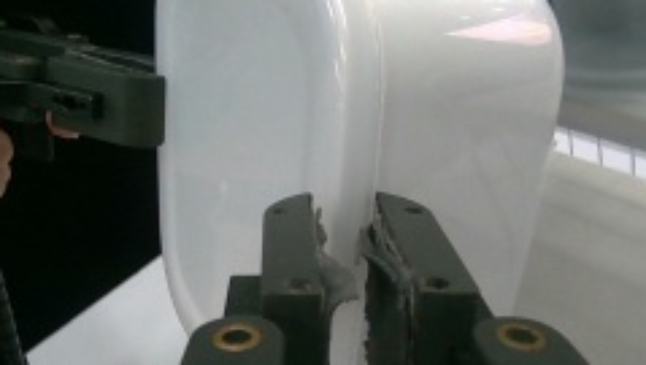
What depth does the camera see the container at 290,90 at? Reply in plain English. Close to 5.4 inches.
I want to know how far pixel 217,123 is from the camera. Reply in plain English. It's about 6.9 inches away.
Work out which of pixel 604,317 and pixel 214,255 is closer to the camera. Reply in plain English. Pixel 214,255, it seems.
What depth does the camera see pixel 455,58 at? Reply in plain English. The camera is 5.3 inches from pixel 455,58.
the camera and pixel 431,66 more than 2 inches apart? Yes
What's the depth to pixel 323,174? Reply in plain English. 4.6 inches, roughly.
